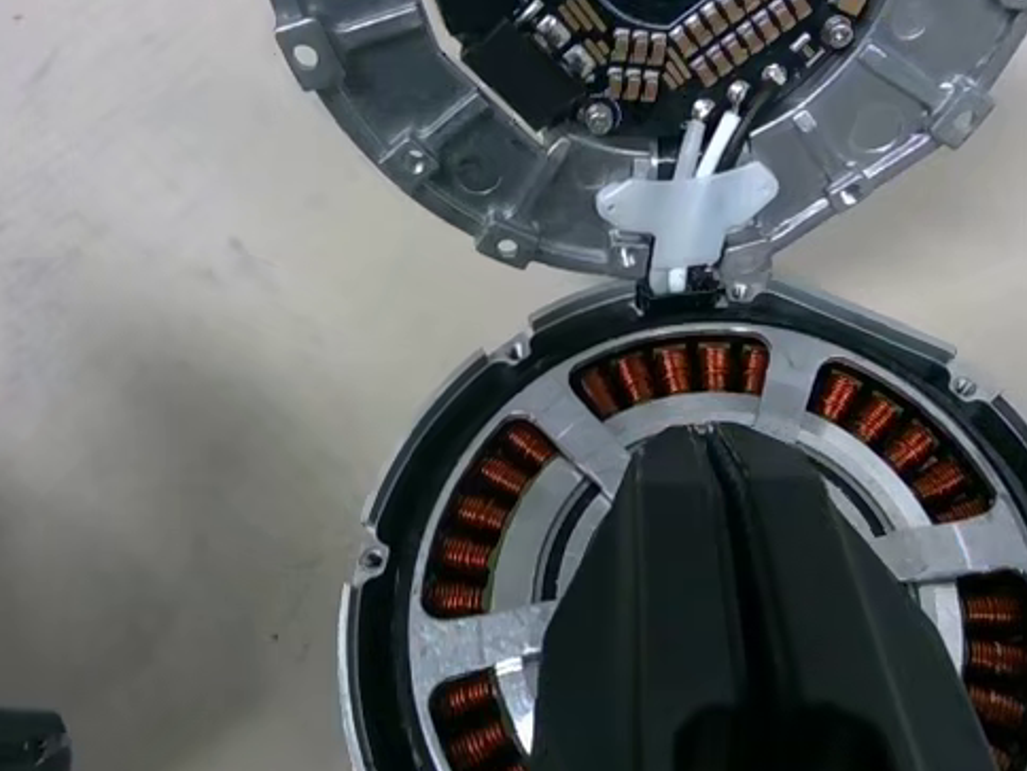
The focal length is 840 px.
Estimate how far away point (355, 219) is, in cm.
16.7
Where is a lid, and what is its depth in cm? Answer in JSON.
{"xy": [561, 39], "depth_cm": 10.4}
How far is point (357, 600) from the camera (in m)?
0.10
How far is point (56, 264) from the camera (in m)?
0.16
